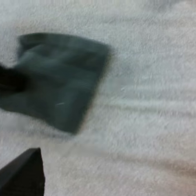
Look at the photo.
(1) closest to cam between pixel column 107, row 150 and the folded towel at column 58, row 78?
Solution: Pixel column 107, row 150.
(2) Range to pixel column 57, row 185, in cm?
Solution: ~37.6 centimeters.
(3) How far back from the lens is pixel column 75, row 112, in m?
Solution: ~0.401 meters.
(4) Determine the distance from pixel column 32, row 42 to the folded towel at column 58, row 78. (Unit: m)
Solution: ~0.100 meters.
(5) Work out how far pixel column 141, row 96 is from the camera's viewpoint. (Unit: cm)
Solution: ~36.5 centimeters.
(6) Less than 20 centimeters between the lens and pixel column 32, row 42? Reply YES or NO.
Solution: NO.
